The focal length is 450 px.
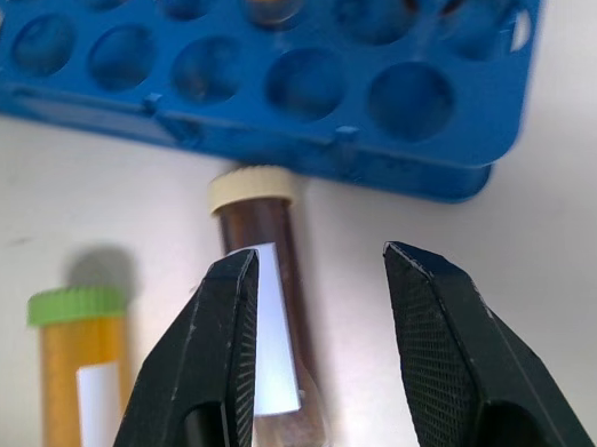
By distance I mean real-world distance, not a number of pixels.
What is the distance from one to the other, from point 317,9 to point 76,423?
171 millimetres

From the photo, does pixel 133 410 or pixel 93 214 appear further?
pixel 93 214

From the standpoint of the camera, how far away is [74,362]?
6.35 inches

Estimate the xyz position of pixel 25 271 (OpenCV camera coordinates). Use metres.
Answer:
(-0.124, 0.022, 0.197)

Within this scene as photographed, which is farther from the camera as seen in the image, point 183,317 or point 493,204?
point 493,204

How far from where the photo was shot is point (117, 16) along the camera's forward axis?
6.67 inches

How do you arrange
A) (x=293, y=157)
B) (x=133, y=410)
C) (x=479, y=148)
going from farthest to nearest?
1. (x=293, y=157)
2. (x=479, y=148)
3. (x=133, y=410)

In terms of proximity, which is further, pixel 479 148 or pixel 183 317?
pixel 479 148

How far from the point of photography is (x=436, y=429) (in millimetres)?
72

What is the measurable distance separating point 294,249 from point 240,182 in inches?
1.29

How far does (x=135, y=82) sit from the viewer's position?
16.8cm

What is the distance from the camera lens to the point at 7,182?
20.9cm

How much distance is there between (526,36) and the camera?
0.488 feet

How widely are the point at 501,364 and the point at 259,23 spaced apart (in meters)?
0.140

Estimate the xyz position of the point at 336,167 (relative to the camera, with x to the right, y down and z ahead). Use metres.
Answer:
(0.015, -0.022, 0.180)

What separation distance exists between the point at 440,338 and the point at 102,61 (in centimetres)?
16.2

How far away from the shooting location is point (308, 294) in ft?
0.602

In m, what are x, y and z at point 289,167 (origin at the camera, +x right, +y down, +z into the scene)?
(-0.004, -0.024, 0.191)

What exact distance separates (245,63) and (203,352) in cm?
11.9

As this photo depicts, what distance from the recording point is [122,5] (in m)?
0.171

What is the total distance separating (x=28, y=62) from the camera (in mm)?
173

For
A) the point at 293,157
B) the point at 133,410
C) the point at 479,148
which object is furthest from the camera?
the point at 293,157

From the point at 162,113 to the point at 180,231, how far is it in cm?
5.5
